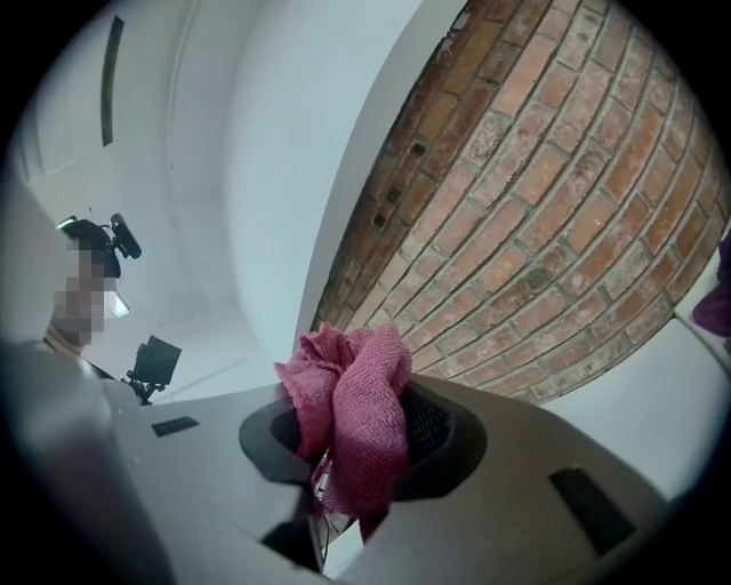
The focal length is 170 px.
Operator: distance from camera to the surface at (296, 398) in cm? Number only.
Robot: 6.6
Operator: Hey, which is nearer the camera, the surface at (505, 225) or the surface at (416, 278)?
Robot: surface at (505, 225)
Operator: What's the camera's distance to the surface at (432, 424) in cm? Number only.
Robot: 6.1
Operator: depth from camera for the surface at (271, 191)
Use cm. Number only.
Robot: 53.6
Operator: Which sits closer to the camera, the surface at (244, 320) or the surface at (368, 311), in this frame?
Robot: surface at (368, 311)
